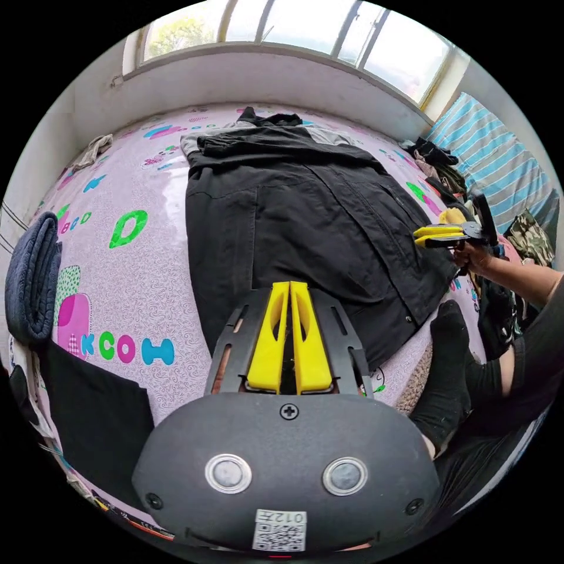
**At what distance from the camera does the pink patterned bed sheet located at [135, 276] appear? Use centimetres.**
18.5 cm

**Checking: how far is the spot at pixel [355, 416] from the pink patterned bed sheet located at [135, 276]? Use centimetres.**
28.9 cm

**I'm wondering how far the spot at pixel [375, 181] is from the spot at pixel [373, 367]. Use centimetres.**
46.3 cm

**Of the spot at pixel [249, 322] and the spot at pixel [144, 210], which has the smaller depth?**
The spot at pixel [249, 322]

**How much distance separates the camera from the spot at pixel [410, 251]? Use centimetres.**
28.1 cm

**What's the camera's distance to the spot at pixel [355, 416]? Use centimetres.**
4.3 cm

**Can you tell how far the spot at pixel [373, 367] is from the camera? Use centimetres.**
18.9 cm

